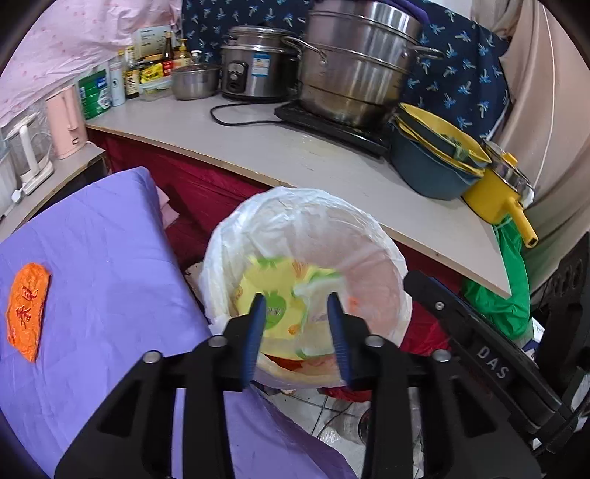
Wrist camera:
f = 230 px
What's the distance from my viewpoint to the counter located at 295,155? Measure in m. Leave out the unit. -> 0.417
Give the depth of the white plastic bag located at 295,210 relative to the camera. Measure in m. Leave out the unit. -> 0.332
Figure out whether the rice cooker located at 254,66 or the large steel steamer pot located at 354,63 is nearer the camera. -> large steel steamer pot
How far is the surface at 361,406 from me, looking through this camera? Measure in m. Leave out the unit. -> 0.749
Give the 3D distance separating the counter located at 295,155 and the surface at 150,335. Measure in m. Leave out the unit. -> 0.383
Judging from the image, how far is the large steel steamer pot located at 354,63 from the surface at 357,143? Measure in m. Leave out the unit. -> 0.182
